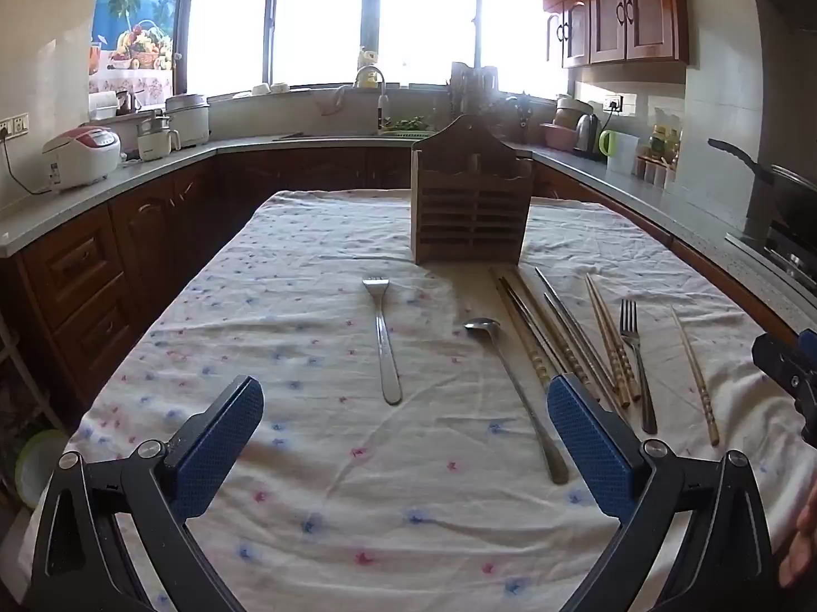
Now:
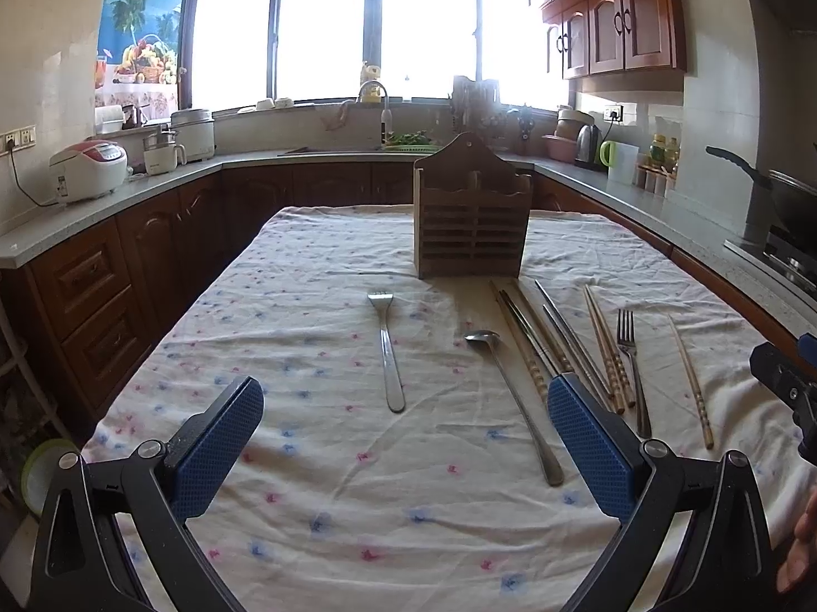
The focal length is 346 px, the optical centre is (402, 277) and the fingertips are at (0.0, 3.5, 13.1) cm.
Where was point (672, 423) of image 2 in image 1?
[677, 418]
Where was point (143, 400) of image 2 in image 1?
[129, 391]
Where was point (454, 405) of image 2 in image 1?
[453, 396]
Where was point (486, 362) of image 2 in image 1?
[486, 351]
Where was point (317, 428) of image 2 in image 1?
[309, 421]
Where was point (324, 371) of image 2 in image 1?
[316, 359]
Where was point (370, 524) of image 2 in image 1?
[364, 525]
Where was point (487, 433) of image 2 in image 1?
[488, 426]
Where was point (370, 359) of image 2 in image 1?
[365, 348]
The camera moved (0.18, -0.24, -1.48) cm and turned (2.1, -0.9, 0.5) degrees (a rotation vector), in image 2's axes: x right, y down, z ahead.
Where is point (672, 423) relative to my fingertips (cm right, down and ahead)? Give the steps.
Same point in image 1: (677, 418)
Lens distortion: too large to triangulate
Depth: about 20.3 cm
Right of the camera: about 22.6 cm
Down from the camera: about 12.2 cm
Offset = (right, down, depth) - fingertips = (22.6, 12.2, 20.3) - (0.0, 3.5, 13.1) = (22.6, 8.7, 7.2) cm
Between the fingers? no
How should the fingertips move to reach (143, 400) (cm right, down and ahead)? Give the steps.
Same point in image 1: (129, 391)
Lens distortion: too large to triangulate
Depth: about 21.7 cm
Right of the camera: about -21.9 cm
Down from the camera: about 10.4 cm
Offset = (right, down, depth) - fingertips = (-21.9, 10.4, 21.7) - (0.0, 3.5, 13.1) = (-21.9, 6.9, 8.6) cm
Between the fingers? no
